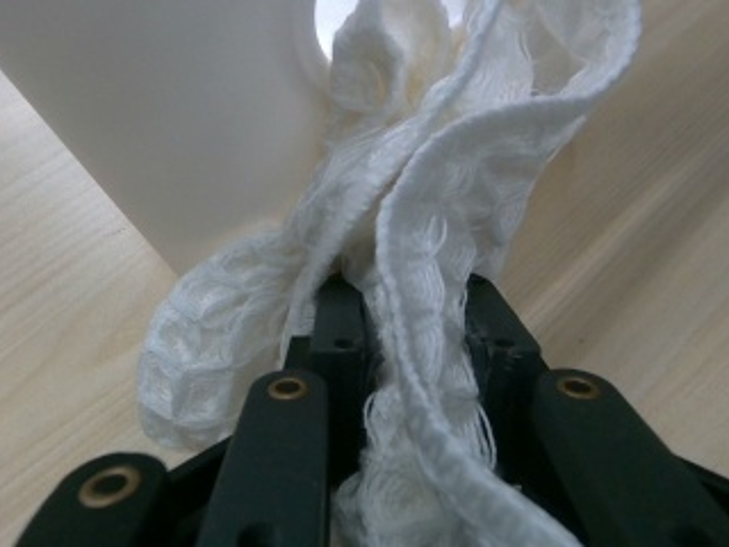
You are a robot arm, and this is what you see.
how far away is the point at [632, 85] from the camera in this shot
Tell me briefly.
The point at [632, 85] sits about 21.2 cm away.

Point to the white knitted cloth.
[415, 260]

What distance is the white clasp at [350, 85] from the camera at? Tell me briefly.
I don't see any white clasp in this image.

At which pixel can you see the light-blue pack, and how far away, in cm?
The camera can't see the light-blue pack from here.

